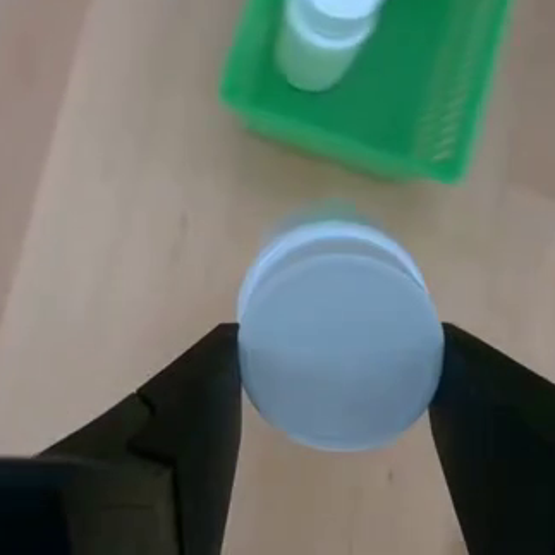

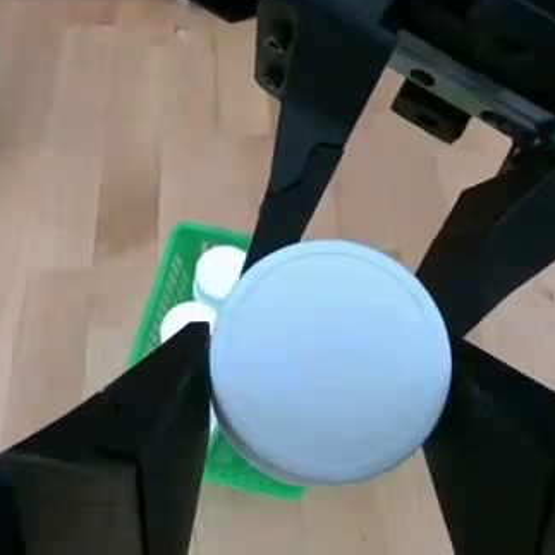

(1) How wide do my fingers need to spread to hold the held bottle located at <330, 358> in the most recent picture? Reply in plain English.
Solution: The width across the held bottle located at <330, 358> in the most recent picture works out to 37 mm.
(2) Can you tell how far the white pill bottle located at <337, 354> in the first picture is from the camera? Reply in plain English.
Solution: The white pill bottle located at <337, 354> in the first picture sits 91 mm from the camera.
